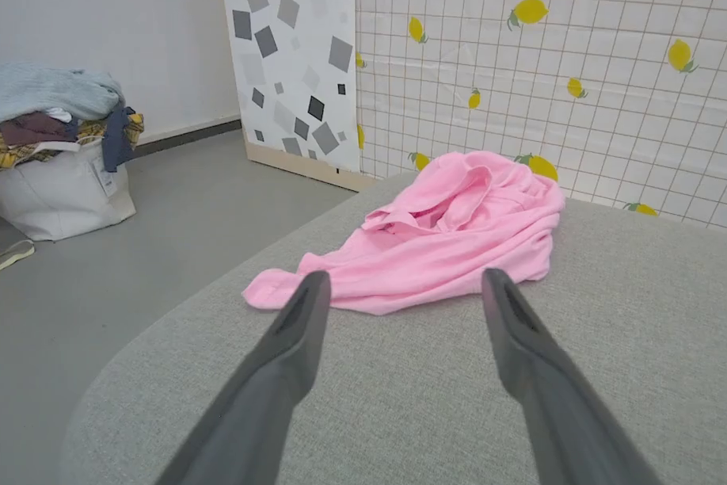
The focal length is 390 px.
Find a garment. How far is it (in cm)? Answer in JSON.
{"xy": [433, 237], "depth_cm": 31.7}
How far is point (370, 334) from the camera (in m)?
0.281
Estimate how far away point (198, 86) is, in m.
1.675
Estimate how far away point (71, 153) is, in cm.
100.5
